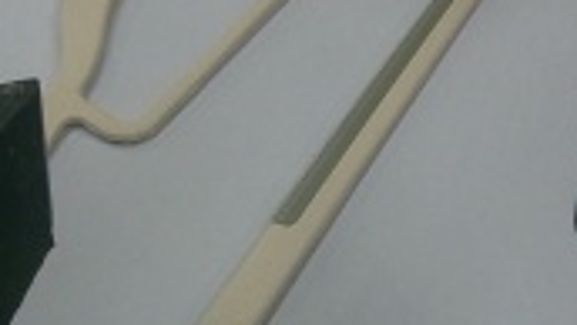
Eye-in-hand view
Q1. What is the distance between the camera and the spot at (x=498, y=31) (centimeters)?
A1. About 25.5 centimeters.

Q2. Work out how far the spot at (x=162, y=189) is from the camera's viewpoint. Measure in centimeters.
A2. About 20.4 centimeters.

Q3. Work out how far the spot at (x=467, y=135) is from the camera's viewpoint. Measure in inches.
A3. About 8.9 inches.

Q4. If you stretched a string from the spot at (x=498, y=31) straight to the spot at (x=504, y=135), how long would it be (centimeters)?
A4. About 4.7 centimeters.

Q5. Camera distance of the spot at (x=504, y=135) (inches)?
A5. About 9.0 inches.

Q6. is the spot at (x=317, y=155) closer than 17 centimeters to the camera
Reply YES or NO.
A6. NO.

